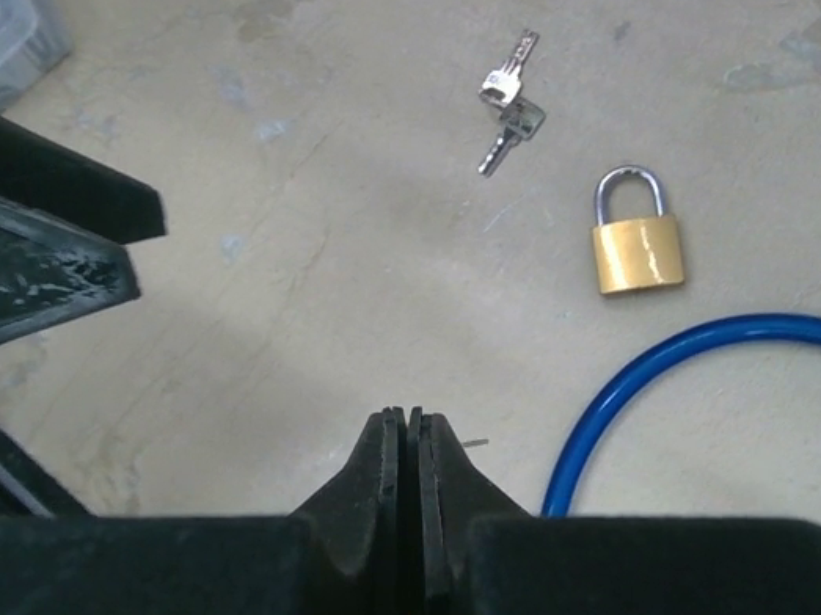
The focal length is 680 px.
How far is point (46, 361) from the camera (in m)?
0.42
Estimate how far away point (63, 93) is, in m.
0.44
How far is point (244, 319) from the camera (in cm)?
37.8
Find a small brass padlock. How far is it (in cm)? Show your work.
Position in the image: (638, 250)
Edges: (592, 233), (677, 221)
Span in the image = √((677 − 592)² + (233 − 221)²) = 86 px
Actual span ≈ 3.7 cm
Distance = focal length × actual span / span in the image = 680 × 3.7 / 86 = 29.3 cm
